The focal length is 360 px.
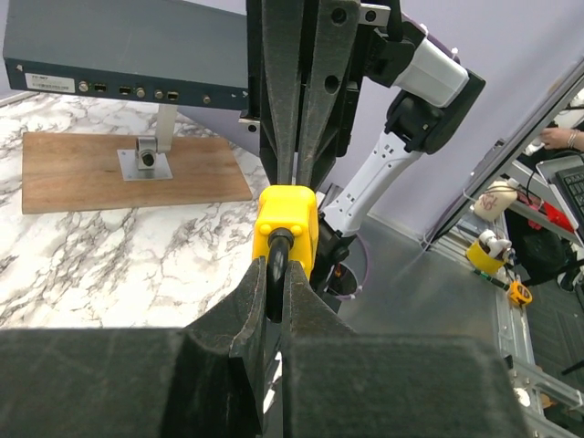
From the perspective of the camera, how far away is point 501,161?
2.511 feet

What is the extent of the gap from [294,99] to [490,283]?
3.096 feet

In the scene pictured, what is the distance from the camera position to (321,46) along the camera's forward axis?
0.615ft

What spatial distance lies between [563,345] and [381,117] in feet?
7.001

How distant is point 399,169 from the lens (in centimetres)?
57.5

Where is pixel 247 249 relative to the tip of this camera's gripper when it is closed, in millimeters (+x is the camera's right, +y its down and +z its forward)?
(-91, 35, 594)

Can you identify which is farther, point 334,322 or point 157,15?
point 157,15

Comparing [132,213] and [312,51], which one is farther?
[132,213]

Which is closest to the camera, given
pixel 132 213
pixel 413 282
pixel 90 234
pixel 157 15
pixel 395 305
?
pixel 157 15

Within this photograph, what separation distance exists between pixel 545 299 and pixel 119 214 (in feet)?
8.749

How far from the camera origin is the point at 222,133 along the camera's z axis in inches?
38.41

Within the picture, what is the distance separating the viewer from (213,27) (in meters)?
0.647

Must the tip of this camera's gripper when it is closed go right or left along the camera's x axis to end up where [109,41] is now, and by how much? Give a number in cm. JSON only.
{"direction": "left", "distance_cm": 25.4}

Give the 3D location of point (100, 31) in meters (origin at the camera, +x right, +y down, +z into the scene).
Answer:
(-0.277, -0.274, 0.505)

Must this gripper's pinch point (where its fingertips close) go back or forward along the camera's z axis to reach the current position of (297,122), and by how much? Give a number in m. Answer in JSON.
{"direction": "forward", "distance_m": 0.047}

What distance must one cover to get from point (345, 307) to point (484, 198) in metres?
0.679

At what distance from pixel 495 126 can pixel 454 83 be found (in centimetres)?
37.0

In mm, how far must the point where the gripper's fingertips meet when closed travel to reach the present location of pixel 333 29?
127

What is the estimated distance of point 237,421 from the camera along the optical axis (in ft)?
0.199

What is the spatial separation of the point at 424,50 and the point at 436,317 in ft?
1.969

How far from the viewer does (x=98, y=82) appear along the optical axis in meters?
0.458

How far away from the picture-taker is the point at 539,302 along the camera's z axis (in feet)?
7.591

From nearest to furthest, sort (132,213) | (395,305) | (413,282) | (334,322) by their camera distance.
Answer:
(334,322) → (132,213) → (395,305) → (413,282)

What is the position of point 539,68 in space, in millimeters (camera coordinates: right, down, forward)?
(463, -292, 668)

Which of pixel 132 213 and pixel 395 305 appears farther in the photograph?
pixel 395 305

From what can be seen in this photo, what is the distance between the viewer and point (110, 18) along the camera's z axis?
53.8 centimetres

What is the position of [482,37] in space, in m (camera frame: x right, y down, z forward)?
(0.356, -0.352, 0.670)
